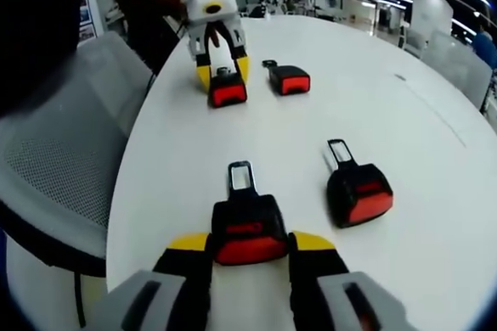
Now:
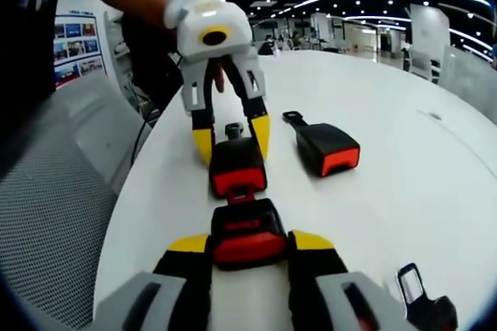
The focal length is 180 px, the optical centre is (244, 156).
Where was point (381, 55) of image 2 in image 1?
[378, 29]
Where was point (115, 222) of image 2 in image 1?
[136, 133]
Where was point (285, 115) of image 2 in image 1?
[264, 62]
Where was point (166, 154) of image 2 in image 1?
[172, 89]
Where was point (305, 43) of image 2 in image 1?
[299, 9]
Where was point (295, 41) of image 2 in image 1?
[289, 5]
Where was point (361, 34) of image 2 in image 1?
[360, 6]
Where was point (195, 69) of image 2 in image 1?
[198, 29]
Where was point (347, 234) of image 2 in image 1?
[296, 123]
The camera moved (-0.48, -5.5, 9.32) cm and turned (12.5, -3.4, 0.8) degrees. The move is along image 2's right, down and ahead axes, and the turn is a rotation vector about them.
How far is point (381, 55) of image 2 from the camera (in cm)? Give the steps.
Same point in image 1: (378, 29)
Lens distortion: too large to triangulate
Depth by eye ≈ 369.2 cm
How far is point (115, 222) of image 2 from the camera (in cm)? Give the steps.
Same point in image 1: (136, 133)
Lens distortion: too large to triangulate
Depth by eye ≈ 15.4 cm
